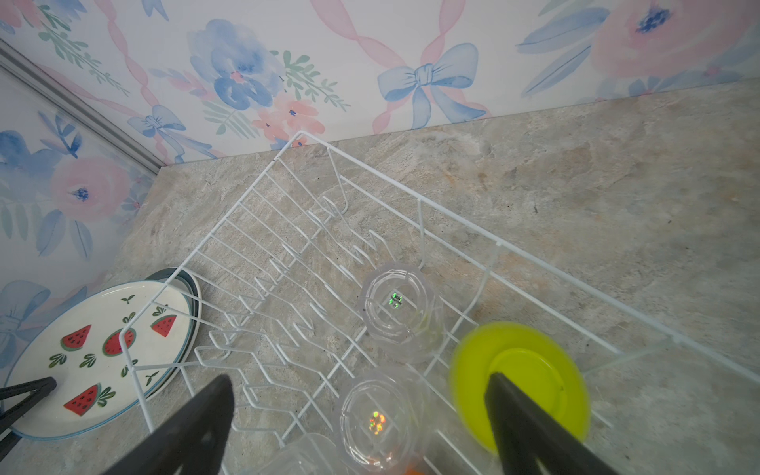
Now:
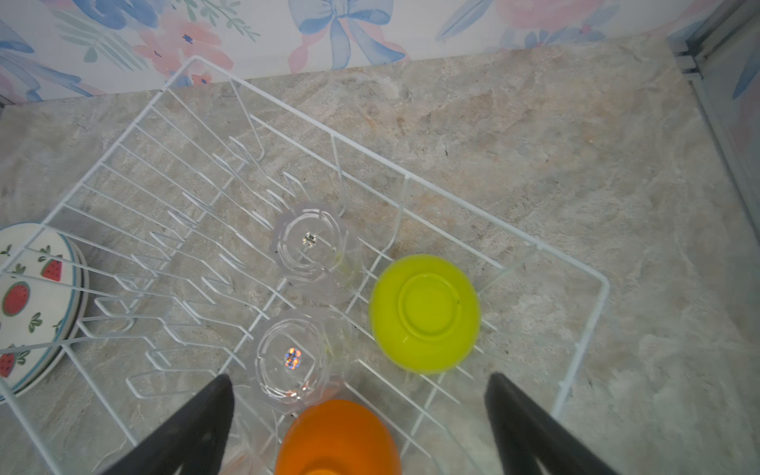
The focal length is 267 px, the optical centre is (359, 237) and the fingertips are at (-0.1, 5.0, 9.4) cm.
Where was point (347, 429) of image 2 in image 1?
out of view
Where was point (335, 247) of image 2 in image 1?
[421, 310]
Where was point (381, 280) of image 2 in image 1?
[464, 345]
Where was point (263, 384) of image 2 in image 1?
[347, 445]
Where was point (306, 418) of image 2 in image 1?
out of view
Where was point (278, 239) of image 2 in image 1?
[365, 297]
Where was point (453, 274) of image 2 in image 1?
[552, 352]
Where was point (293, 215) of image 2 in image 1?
[375, 270]
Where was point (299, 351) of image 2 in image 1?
[382, 416]
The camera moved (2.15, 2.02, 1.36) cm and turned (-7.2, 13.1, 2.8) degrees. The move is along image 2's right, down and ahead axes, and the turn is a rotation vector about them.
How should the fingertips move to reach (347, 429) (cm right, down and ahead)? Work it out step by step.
Match in image 1: out of view, so can't triangulate
Depth by eye: about 22.7 cm
Right of the camera: about -1.0 cm
Down from the camera: about 15.3 cm
Offset = (right, down, depth) - fingertips = (-1.0, 15.3, 22.7) - (-0.1, 5.0, 9.4) = (-0.9, 10.3, 13.3) cm
If I closed now, would that point be between the fingertips? no
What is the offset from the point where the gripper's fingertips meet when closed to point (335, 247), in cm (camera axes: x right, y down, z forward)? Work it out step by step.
Match in image 1: (421, 310)
Lens distortion: small
With the camera's turn undone = (421, 310) rotated by (7.2, -13.1, -2.8) degrees = (361, 272)
Parallax in x = 361 - 335 = 26 px
Pixels from centre = 361 - 359 = 2 px
Depth = (focal length * move right - pixels from centre * move ahead) / parallax = (267 * 2.15 - 2 * 1.36) / 26 = (574.05 - 2.72) / 26 = 571.33 / 26 = 22.0 cm
Right of the camera = (x - centre x) * depth / focal length = (335 - 359) * 22.0 / 267 = -2.0 cm
Down from the camera = (y - centre y) * depth / focal length = (247 - 237) * 22.0 / 267 = 0.8 cm
Offset = (right, down, depth) - fingertips = (-2.0, 0.8, 22.0) - (-0.1, 5.0, 9.4) = (-1.9, -4.2, 12.6) cm
If I closed now, would that point be between the fingertips? no
